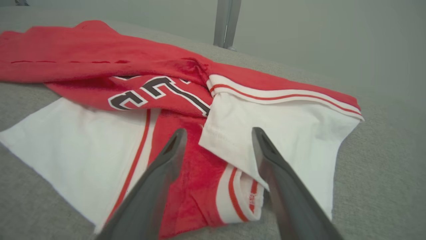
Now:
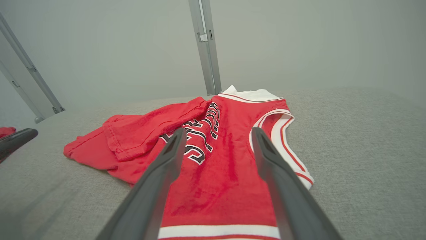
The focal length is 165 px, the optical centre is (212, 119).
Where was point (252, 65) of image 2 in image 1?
[281, 29]
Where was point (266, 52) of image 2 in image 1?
[305, 16]
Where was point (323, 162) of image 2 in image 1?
[378, 227]
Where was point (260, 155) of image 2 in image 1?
on the gripper
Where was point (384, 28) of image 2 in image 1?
out of view
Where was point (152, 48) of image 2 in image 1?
out of view
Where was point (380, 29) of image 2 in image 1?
out of view
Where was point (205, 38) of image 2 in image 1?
out of view
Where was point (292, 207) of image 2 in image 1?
on the gripper
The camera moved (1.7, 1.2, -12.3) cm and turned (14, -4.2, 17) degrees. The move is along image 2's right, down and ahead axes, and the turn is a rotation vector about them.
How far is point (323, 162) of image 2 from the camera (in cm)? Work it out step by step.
Match in image 1: (378, 227)
Lens distortion: too large to triangulate
Depth ≈ 21.7 cm
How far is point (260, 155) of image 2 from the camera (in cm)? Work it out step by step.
Match in image 1: it moves with the camera, so can't triangulate
Depth ≈ 8.6 cm
